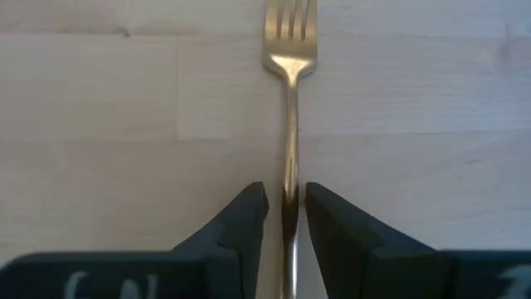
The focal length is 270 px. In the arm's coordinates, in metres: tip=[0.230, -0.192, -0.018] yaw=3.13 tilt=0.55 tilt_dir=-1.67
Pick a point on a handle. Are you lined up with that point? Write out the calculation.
Handle: at (290, 188)
Spot straight below the gripper: (290, 195)
Gap right in the picture ≈ 0.000 m
Gap up in the picture ≈ 0.002 m
Picture right, in the arm's axes = (cos(yaw), sin(yaw)) = (cos(3.13), sin(3.13)) = (-1.000, 0.012)
Picture up, in the arm's axes = (-sin(yaw), cos(yaw)) = (-0.012, -1.000)
Move = gap right × picture right + gap up × picture up = 0.000 × (-1.000, 0.012) + 0.002 × (-0.012, -1.000) = (0.000, -0.002) m
Target = tip + move = (0.230, -0.192) + (0.000, -0.002) = (0.230, -0.194) m
Length of the move = √(0.000² + (-0.002)²) = 0.002 m
Lined up (within 0.02 m)? 0.002 < 0.02, so yes
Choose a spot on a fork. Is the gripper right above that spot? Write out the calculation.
Fork: at (290, 30)
Spot straight below the gripper: (290, 195)
Gap right in the picture ≈ 0.001 m
Gap up in the picture ≈ 0.069 m
Picture right, in the arm's axes = (cos(yaw), sin(yaw)) = (cos(3.13), sin(3.13)) = (-1.000, 0.012)
Picture up, in the arm's axes = (-sin(yaw), cos(yaw)) = (-0.012, -1.000)
Move = gap right × picture right + gap up × picture up = 0.001 × (-1.000, 0.012) + 0.069 × (-0.012, -1.000) = (-0.002, -0.069) m
Target = tip + move = (0.230, -0.192) + (-0.002, -0.069) = (0.228, -0.261) m
Length of the move = √((-0.002)² + (-0.069)²) = 0.069 m
Lined up (within 0.02 m)? 0.069 ≥ 0.02, so no
